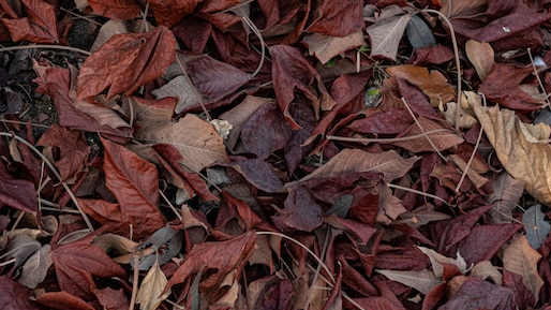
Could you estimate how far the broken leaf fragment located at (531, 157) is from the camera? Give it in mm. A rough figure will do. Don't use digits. Eight hundred sixty-seven millimetres
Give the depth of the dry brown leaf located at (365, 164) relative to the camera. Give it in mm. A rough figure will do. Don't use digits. Eight hundred thirty-seven millimetres
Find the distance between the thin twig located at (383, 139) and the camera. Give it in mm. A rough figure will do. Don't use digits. Eight hundred fifty-three millimetres
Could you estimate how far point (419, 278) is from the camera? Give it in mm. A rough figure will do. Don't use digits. Eight hundred twenty-two millimetres
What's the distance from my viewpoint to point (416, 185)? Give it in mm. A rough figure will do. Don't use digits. Eight hundred fifty-nine millimetres
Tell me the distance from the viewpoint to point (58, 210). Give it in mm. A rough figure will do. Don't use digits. Eight hundred two millimetres
